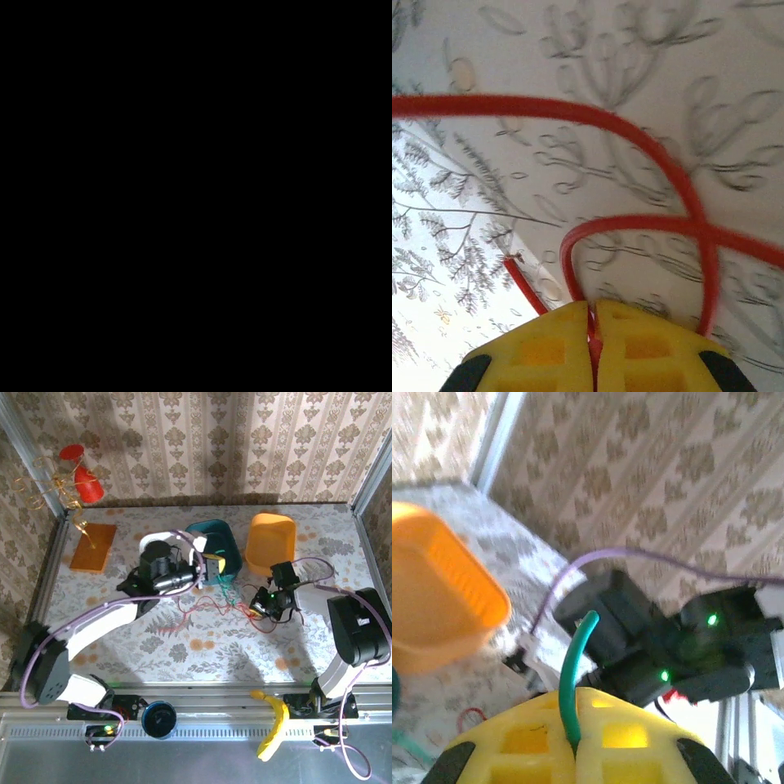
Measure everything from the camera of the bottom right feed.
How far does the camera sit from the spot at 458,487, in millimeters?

Roughly 682 millimeters.

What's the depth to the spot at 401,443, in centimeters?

Roughly 53.7 centimeters.

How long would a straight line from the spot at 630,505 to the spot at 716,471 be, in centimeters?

Roughly 16.7 centimeters.

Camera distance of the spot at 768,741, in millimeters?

Roughly 584 millimeters.

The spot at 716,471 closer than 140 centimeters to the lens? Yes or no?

Yes.

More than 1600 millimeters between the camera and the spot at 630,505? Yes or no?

No.

